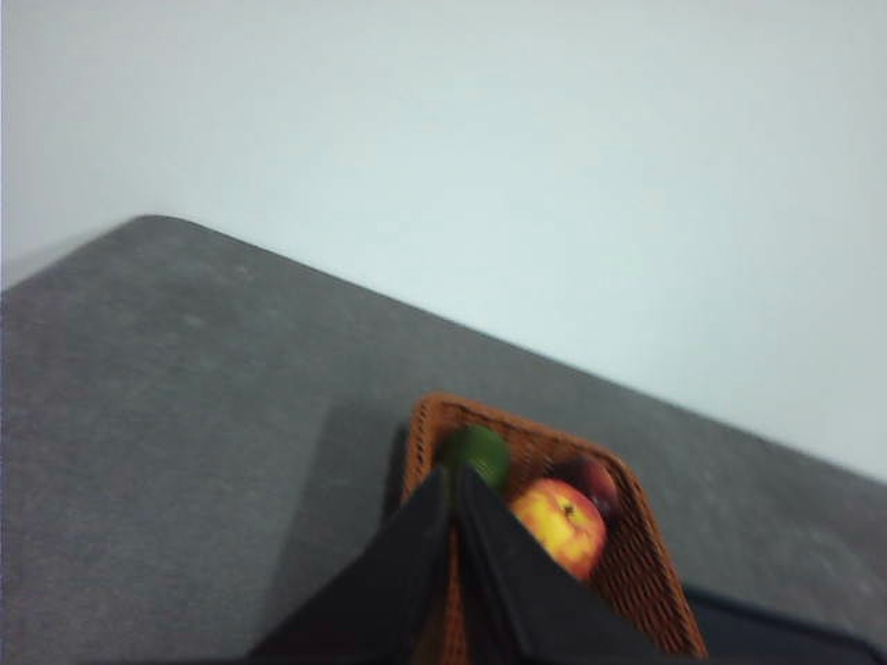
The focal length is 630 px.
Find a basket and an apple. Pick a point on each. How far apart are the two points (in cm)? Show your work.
Basket: pixel (631, 568), depth ~ 44.6 cm
Apple: pixel (561, 524), depth ~ 39.8 cm
Gap in the image plane ~ 7.3 cm
Depth gap = 44.6 - 39.8 = 4.8 cm
Straight-line distance = sqrt(gap in the image plane**2 + depth gap**2) = sqrt(7.3**2 + 4.8**2) = 8.7 cm
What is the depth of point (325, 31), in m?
0.642
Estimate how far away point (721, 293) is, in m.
0.786
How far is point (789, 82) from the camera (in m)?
0.669
